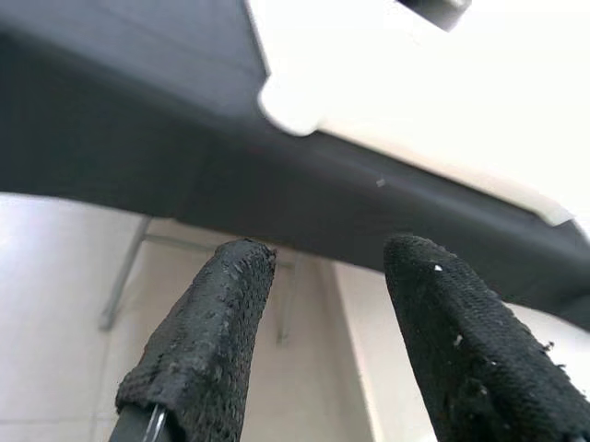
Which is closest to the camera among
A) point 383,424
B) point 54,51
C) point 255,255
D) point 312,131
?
point 255,255

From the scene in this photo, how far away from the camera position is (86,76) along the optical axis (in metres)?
0.246

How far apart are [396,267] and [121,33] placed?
0.911 ft

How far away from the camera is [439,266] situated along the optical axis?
0.075 m

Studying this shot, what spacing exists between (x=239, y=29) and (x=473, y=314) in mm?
393

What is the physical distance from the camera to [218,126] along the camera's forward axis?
0.911 ft

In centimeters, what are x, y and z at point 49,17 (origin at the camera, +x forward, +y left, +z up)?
(24.0, 16.0, 13.0)

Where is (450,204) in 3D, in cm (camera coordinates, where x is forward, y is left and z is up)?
(38.1, -15.3, 1.6)

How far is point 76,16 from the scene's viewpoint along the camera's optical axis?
0.255 metres

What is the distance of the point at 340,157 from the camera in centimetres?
32.1

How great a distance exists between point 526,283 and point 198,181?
45.6 centimetres

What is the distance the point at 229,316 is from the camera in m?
0.064

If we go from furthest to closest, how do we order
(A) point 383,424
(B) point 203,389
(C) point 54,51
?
(A) point 383,424
(C) point 54,51
(B) point 203,389

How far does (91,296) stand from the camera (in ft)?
2.682

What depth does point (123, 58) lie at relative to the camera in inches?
10.09

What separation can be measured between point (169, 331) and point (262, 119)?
0.822 feet

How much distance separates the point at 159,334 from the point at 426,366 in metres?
0.049

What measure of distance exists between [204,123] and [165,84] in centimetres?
3.7

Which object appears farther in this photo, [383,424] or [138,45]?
[383,424]

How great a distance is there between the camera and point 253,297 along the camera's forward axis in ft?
0.258

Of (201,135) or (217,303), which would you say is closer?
(217,303)

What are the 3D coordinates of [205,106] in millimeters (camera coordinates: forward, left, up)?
(274, 68, 83)

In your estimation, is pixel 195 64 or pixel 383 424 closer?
pixel 195 64
